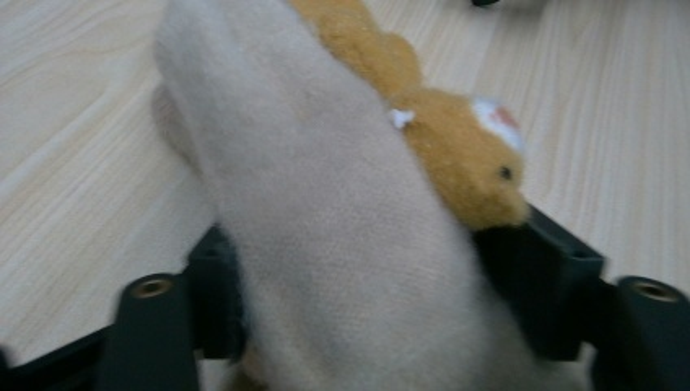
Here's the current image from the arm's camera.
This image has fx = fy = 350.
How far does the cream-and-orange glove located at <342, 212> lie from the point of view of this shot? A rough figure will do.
7 cm
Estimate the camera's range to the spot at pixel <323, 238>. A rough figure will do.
7 cm
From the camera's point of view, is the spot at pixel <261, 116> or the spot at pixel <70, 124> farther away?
the spot at pixel <70, 124>
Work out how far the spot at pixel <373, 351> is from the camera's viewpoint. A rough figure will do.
7 cm
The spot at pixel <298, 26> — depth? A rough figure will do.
9 cm
